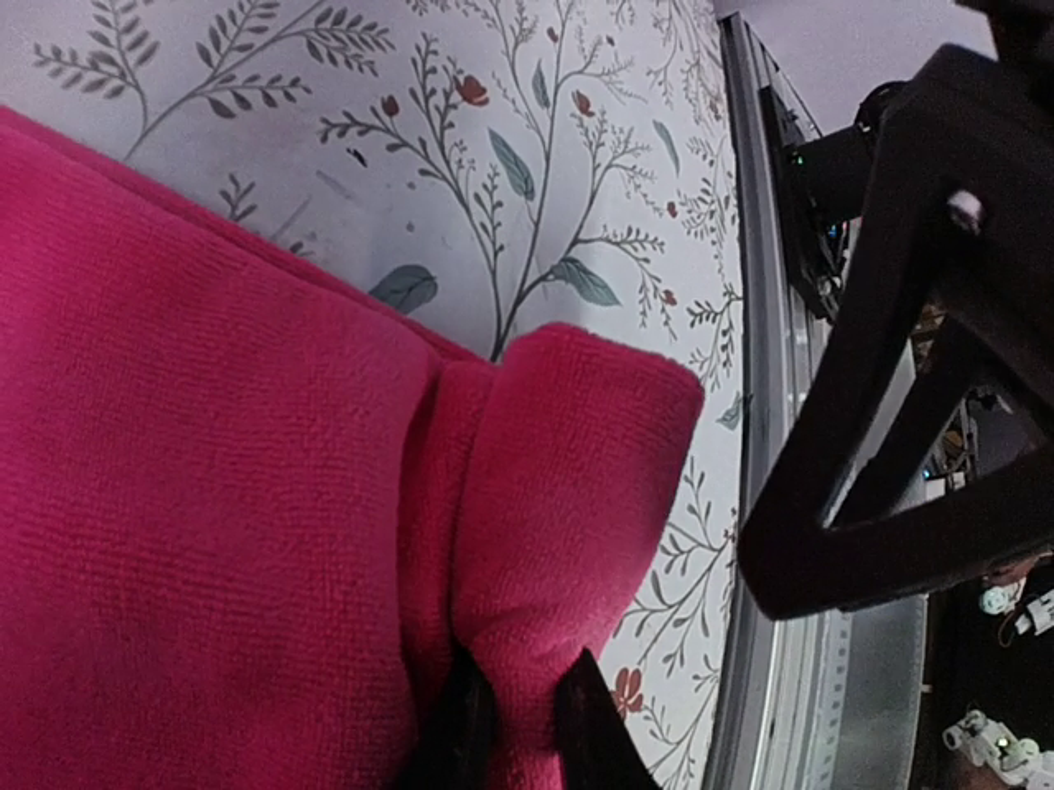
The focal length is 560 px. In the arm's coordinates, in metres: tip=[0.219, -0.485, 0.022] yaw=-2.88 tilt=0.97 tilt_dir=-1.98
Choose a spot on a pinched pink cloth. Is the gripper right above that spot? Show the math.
Pinched pink cloth: at (272, 494)
Where the gripper would land: (454, 651)
Gap right in the picture ≈ -0.046 m
Gap up in the picture ≈ 0.031 m
Picture right, in the arm's axes = (cos(yaw), sin(yaw)) = (cos(-2.88), sin(-2.88)) = (-0.966, -0.259)
Picture up, in the arm's axes = (-sin(yaw), cos(yaw)) = (0.259, -0.966)
Move = gap right · picture right + gap up · picture up = -0.046 · (-0.966, -0.259) + 0.031 · (0.259, -0.966) = (0.052, -0.018) m
Target = tip + move = (0.219, -0.485) + (0.052, -0.018) = (0.271, -0.503) m
Length of the move = √(0.052² + (-0.018)²) = 0.055 m
Lined up (within 0.02 m)? 0.055 ≥ 0.02, so no
